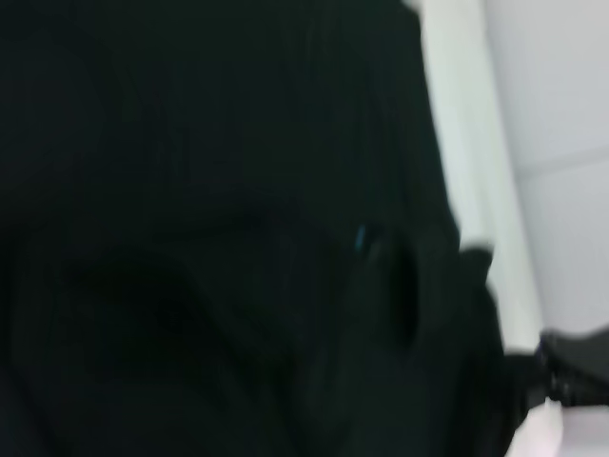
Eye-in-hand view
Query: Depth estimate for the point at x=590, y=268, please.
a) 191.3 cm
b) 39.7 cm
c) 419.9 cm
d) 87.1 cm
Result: d
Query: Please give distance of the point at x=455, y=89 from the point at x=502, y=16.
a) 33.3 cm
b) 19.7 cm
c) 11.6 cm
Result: a
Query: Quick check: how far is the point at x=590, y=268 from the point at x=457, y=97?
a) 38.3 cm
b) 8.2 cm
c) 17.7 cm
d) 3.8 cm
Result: a
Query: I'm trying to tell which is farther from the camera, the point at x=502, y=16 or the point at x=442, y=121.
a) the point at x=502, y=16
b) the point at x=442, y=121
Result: a
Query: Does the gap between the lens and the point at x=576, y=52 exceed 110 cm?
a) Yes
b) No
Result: b
